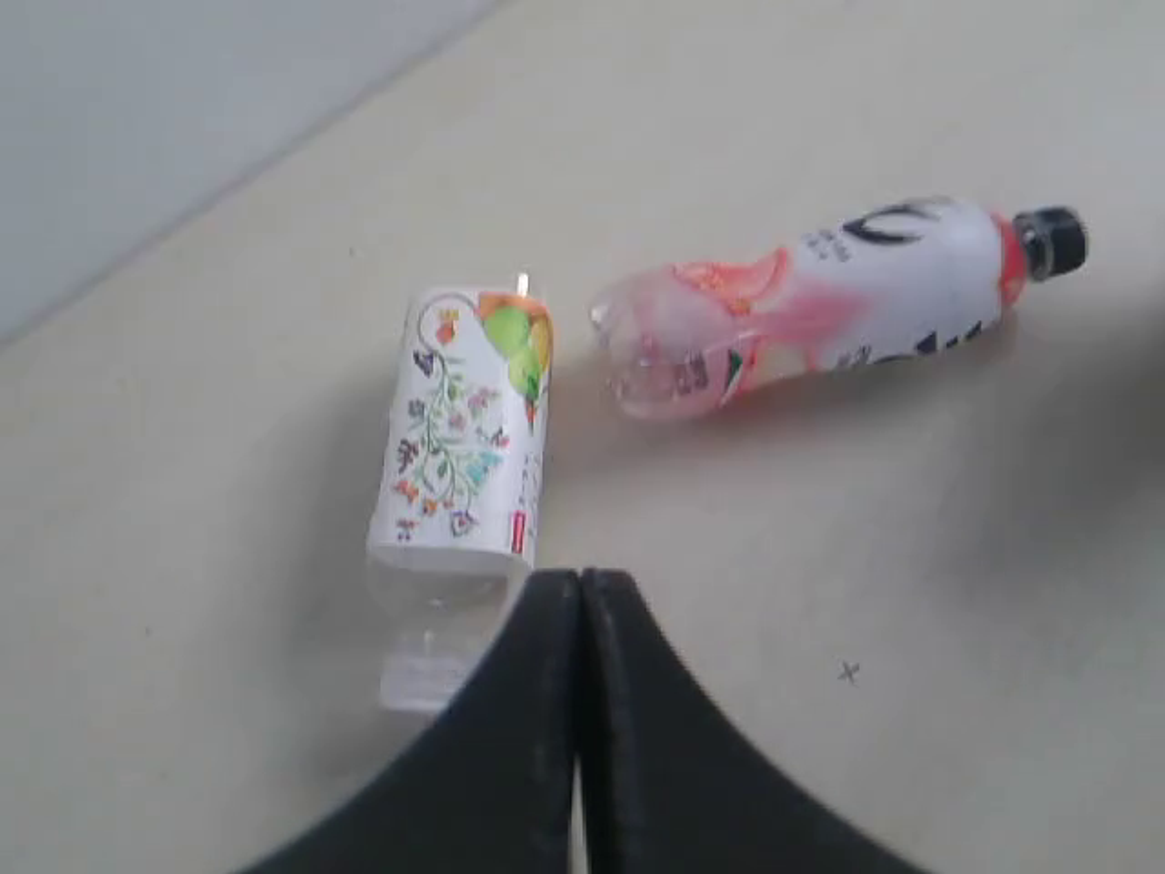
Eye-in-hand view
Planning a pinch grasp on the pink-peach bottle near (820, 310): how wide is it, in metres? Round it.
0.06 m
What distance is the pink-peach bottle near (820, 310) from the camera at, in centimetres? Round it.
36 cm
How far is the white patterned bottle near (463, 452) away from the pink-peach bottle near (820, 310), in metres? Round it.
0.15 m
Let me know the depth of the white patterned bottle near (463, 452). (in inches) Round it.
13 in
